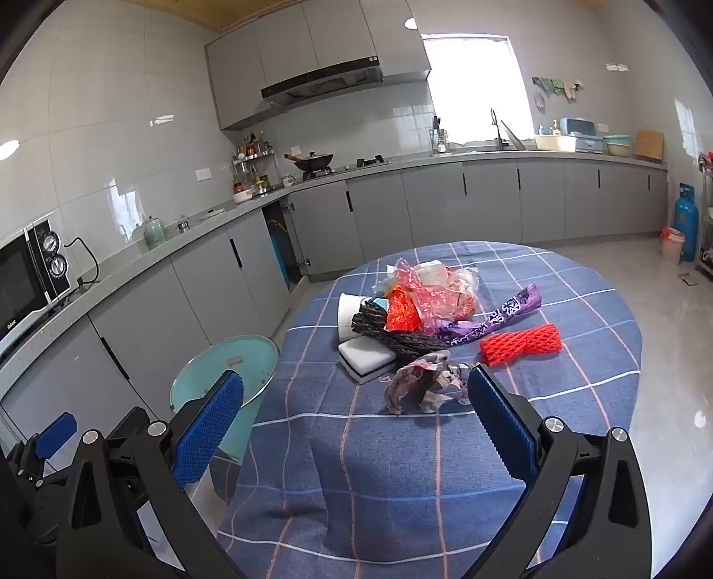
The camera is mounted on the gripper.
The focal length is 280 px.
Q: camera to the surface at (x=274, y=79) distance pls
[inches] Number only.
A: 64.9
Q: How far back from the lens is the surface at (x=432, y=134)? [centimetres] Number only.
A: 201.0
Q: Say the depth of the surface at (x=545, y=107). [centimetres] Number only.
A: 163.7
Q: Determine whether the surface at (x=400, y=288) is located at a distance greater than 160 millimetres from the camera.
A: yes
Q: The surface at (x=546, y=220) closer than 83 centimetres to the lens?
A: no
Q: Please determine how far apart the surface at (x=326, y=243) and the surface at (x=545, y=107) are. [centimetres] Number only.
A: 244.3
